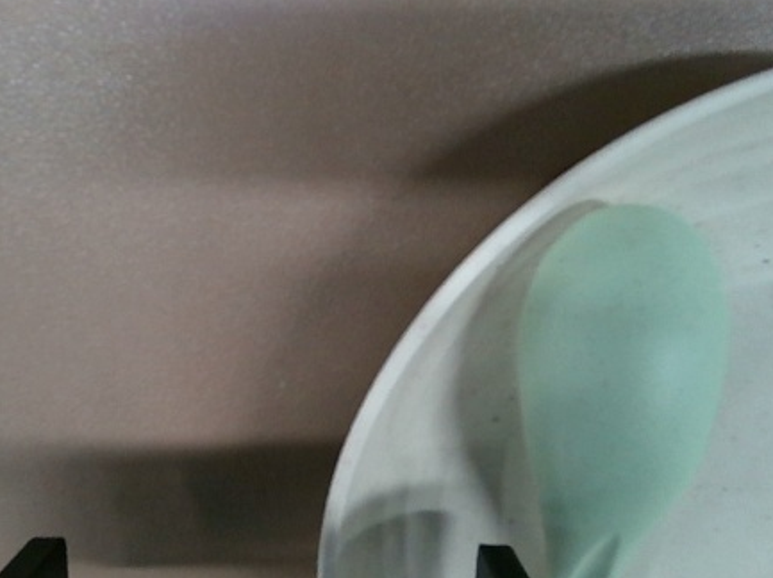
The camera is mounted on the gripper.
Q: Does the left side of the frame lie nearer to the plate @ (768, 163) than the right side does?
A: no
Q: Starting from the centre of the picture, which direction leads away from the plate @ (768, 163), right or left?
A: left
